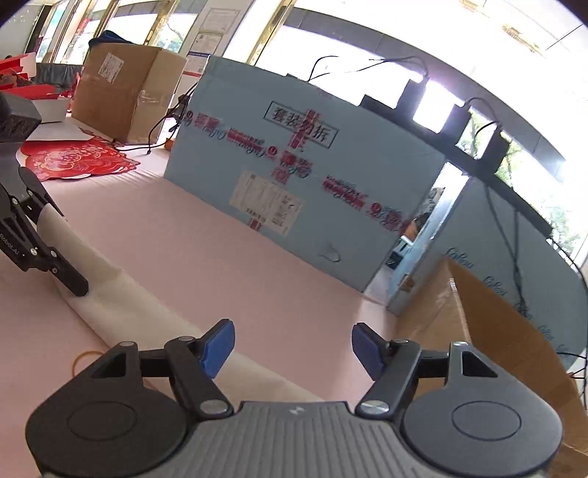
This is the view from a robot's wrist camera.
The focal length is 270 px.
In camera coordinates, the spot at pixel x=425, y=306 has a depth of 13.4 inches.
The distance from the camera to the spot at pixel x=449, y=111 is 13.9 inches.
The distance between the lens and the spot at pixel x=205, y=168 is 19.5 inches.
